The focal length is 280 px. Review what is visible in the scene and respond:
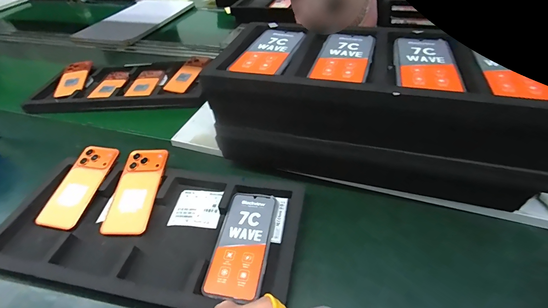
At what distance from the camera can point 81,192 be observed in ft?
1.648

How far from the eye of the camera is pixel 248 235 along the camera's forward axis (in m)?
0.424

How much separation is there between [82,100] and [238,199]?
593 millimetres

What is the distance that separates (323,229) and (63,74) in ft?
2.942

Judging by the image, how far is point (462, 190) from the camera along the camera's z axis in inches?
16.36

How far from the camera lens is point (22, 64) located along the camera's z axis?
1.109 m

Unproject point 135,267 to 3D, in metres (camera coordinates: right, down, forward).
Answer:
(-0.203, 0.166, 0.409)

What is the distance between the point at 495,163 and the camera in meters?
0.360

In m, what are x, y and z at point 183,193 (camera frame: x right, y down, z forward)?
(-0.163, 0.071, 0.504)

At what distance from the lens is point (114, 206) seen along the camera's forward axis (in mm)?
481

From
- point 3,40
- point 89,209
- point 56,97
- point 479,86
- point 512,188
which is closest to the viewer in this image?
point 479,86

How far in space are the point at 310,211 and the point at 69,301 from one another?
37.7 cm

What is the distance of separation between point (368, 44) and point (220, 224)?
37.8 centimetres

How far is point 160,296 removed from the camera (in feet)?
1.211

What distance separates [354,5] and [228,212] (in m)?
0.672

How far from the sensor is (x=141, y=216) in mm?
459

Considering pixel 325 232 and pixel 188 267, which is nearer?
pixel 188 267

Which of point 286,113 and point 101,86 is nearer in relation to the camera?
point 286,113

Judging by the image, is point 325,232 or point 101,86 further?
point 101,86

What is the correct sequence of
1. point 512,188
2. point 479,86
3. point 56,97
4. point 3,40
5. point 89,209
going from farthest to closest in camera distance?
point 3,40 → point 56,97 → point 89,209 → point 512,188 → point 479,86

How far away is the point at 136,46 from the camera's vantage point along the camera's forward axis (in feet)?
3.452

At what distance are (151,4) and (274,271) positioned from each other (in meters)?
1.500

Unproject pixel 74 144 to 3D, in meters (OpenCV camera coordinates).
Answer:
(-0.460, -0.021, 0.646)
